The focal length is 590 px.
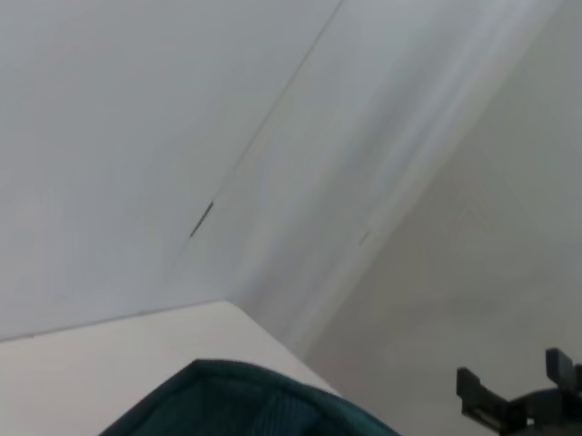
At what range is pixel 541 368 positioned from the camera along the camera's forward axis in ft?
5.252

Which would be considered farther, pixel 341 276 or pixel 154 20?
pixel 341 276

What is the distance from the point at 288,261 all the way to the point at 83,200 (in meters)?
0.551

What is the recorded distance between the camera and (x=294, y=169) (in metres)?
0.717

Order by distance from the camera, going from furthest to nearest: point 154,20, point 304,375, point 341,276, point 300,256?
1. point 341,276
2. point 300,256
3. point 304,375
4. point 154,20

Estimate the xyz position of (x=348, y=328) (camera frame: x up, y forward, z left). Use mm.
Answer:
(-317, 1701, -165)

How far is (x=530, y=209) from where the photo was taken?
62.20 inches

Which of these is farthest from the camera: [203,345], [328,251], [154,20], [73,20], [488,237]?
[488,237]

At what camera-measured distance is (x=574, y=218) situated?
155.7 cm

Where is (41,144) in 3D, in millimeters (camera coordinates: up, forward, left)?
(45, 359, 151)

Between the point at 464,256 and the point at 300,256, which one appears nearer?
the point at 300,256

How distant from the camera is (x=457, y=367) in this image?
164.9 cm

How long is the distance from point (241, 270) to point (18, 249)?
0.415m

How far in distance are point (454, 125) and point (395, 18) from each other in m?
0.719

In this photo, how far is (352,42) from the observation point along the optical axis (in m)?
0.622

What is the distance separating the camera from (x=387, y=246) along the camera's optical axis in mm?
1665

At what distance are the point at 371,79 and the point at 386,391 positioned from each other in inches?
46.55

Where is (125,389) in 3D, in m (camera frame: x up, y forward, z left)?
(-0.148, 0.511, 0.143)

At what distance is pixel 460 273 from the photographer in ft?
5.347

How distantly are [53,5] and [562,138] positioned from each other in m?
1.491

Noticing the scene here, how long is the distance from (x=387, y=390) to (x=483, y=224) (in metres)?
0.537

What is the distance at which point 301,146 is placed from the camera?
68.7 centimetres

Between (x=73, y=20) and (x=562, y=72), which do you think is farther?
(x=562, y=72)
